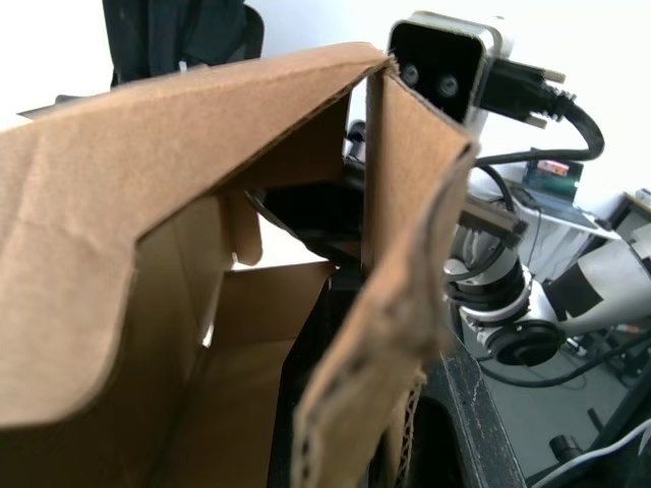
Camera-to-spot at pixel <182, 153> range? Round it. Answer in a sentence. Its depth is about 6 cm.
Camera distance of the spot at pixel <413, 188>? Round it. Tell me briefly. Close to 6 cm.
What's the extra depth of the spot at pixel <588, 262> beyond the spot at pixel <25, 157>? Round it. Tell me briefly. Approximately 28 cm.
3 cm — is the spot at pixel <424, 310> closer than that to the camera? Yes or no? No.
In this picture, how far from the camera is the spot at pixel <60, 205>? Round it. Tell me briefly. 6 cm.
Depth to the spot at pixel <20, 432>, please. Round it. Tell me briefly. 7 cm, roughly.
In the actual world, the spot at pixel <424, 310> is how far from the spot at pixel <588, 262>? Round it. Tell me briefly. Estimated: 37 cm.
